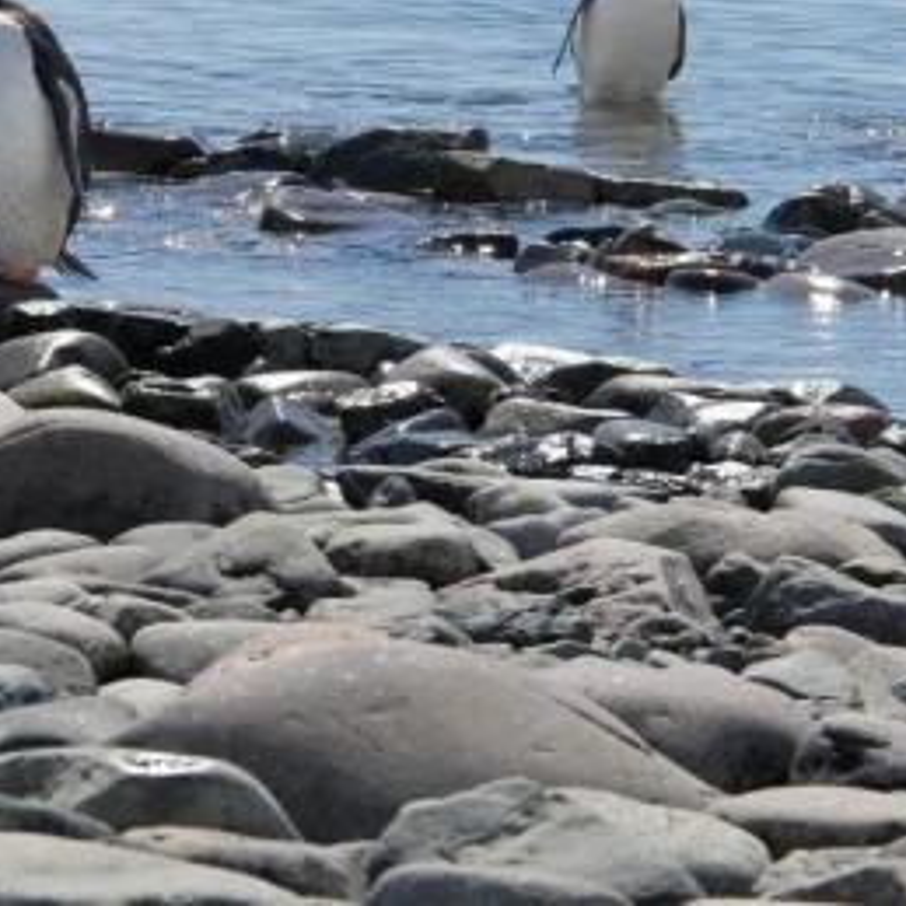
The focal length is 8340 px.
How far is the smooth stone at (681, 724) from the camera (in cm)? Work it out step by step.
Edge pixels: (555, 664), (789, 779)
Actual size ≈ 34.0 cm
Size in pixels = √((789 − 555)² + (779 − 664)²) = 261 px
Distance = focal length × actual size ÷ size in pixels = 8340 × 34.0 ÷ 261 = 1086.4 cm
